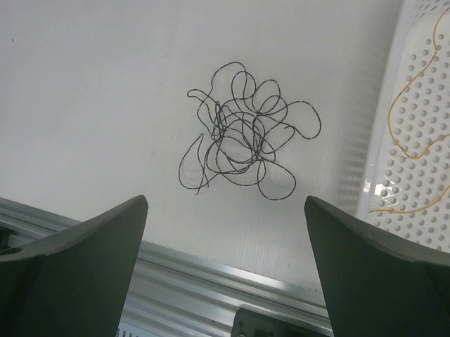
| approach-axis distance from the fingertips to the perforated basket near <414, 84> (centimeters) | 18.0 |
| lateral gap from the jaws to the perforated basket near <414, 84> (centimeters; count right as positive) | 21.0 |
